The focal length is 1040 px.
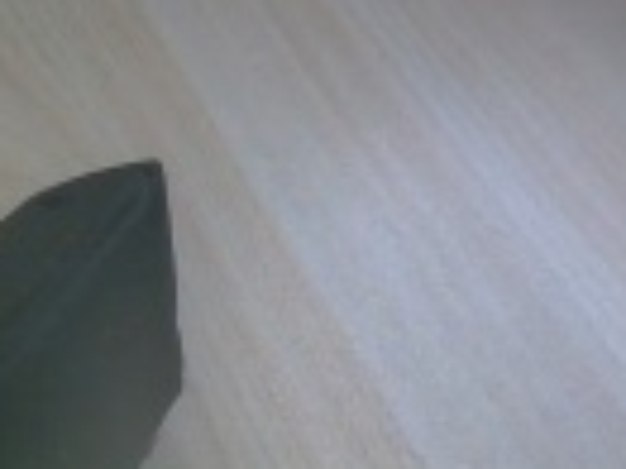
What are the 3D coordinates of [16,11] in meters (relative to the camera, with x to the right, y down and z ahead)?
(-0.054, -0.042, 0.203)

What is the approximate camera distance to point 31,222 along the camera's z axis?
92 mm

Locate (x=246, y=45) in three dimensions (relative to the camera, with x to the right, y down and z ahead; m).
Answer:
(-0.011, -0.034, 0.189)

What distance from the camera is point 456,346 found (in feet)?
0.509

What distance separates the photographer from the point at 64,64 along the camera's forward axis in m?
0.195

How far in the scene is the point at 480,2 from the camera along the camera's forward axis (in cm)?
18.4

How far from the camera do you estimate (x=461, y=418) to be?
150 mm

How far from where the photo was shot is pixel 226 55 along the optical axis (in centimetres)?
18.9

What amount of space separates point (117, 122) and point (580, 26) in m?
0.082

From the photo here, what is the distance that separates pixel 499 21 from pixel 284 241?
55mm

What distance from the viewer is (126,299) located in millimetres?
92

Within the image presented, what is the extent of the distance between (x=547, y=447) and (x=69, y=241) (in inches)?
3.27

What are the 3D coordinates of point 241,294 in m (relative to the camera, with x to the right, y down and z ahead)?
(-0.010, 0.009, 0.166)

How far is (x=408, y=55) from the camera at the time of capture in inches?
7.14

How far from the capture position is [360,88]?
180 mm
